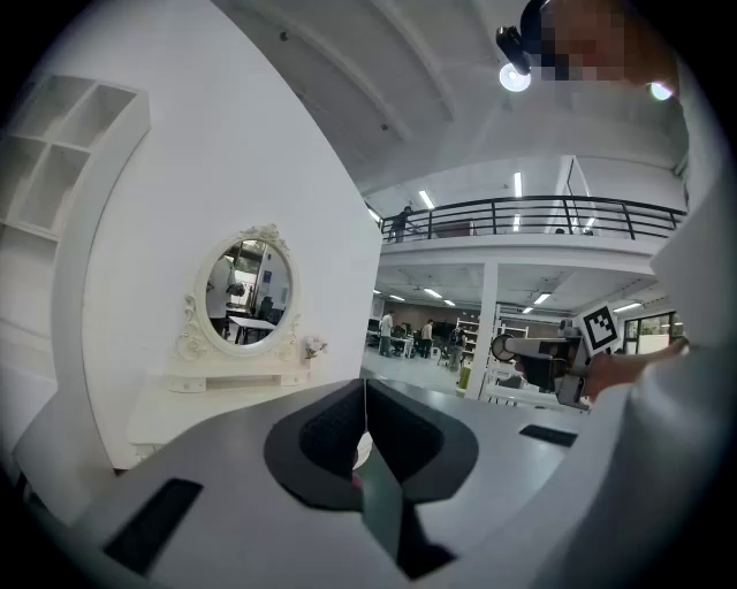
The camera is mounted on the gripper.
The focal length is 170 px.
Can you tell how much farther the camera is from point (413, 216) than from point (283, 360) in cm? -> 285 centimeters
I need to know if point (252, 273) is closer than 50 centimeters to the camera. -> No
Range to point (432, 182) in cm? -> 420 centimeters
